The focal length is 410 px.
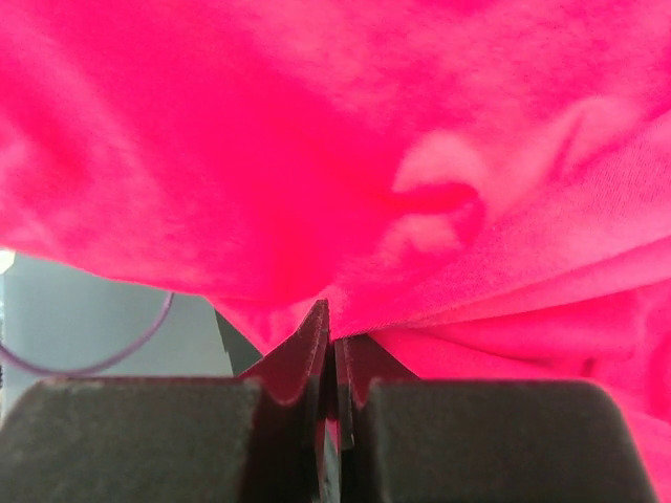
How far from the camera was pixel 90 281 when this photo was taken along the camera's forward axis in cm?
47.8

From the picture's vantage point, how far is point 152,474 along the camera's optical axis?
1.16 inches

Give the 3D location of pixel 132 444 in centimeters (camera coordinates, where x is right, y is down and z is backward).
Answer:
(-1.5, 1.4, -3.1)

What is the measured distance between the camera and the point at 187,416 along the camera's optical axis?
0.105 ft

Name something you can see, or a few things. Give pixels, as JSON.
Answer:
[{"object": "t-shirt", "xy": [346, 157]}]

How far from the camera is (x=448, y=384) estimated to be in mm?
34

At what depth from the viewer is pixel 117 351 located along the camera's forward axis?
42.6 centimetres

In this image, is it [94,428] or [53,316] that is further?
[53,316]

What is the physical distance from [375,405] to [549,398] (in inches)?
0.55

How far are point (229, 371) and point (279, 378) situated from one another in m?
0.292

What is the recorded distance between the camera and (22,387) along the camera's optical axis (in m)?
0.504

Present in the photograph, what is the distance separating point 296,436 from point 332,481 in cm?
7.3

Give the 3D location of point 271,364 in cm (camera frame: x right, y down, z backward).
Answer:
(-1.4, 2.3, -8.6)

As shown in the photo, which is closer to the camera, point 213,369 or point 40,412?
point 40,412

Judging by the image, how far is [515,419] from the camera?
0.104ft

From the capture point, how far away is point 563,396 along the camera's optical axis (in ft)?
0.108
